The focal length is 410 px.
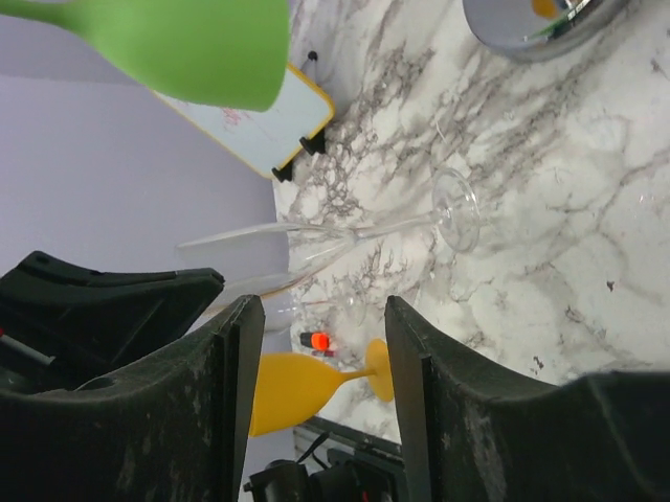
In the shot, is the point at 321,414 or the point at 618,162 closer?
the point at 618,162

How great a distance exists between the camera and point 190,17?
219 mm

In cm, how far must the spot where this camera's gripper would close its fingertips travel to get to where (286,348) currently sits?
73.3

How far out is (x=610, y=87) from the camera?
0.782 feet

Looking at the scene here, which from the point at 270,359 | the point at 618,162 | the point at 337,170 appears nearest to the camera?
the point at 618,162

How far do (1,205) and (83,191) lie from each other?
12.8 centimetres

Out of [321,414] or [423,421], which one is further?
[321,414]

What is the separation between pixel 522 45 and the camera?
0.271 m

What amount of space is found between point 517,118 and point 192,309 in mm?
266

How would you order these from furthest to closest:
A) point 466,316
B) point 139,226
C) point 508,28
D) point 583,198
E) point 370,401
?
point 139,226 > point 370,401 > point 466,316 > point 508,28 > point 583,198

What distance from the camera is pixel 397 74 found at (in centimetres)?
43.7

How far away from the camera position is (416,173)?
41.6cm

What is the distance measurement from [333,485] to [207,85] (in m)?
0.501

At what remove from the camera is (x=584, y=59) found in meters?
0.251

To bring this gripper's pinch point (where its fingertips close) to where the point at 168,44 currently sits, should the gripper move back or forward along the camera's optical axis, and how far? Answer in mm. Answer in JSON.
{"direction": "forward", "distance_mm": 73}

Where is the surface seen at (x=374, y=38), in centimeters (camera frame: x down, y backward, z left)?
(-25.3, -47.7, -4.2)

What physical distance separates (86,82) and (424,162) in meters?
0.780

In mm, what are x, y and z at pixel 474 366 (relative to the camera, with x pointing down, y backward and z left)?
(23, -82, -27)

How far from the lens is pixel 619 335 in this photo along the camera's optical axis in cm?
24.1

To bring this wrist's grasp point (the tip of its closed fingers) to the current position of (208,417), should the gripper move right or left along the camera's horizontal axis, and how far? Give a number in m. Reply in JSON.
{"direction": "left", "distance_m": 0.022}

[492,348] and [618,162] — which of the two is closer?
[618,162]

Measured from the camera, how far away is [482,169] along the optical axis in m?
0.335

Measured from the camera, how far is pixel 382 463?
1.646 feet

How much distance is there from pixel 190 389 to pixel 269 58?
0.217m

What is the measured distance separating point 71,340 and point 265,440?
2.134 feet

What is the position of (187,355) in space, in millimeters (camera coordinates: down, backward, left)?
(22, -91, 33)

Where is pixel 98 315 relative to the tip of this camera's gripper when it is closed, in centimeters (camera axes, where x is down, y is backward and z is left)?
(1.7, -9.4, 13.7)
